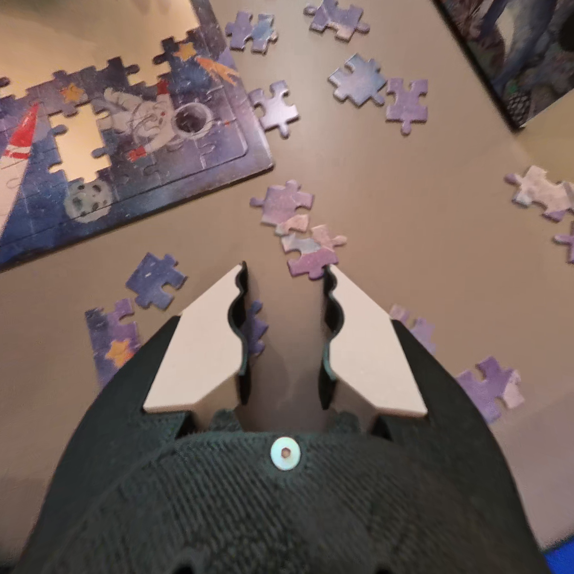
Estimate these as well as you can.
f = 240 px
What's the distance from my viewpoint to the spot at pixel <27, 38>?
183 millimetres
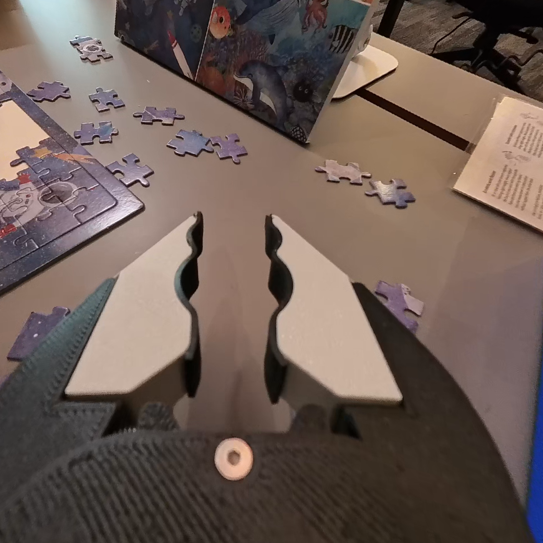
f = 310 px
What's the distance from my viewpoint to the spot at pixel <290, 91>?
277 millimetres
